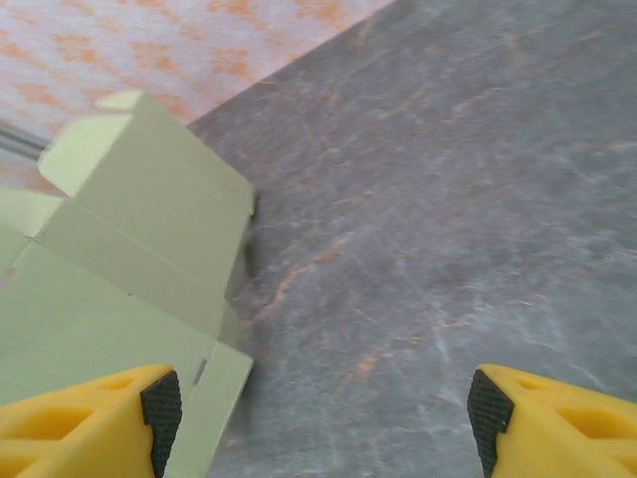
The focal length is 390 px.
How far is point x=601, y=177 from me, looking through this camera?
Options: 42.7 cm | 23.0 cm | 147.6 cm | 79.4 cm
23.0 cm
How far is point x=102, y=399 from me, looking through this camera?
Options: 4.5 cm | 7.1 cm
7.1 cm
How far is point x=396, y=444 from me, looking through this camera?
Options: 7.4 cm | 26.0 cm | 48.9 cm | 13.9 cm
26.0 cm
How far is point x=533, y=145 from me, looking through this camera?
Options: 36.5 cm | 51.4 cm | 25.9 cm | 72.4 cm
25.9 cm
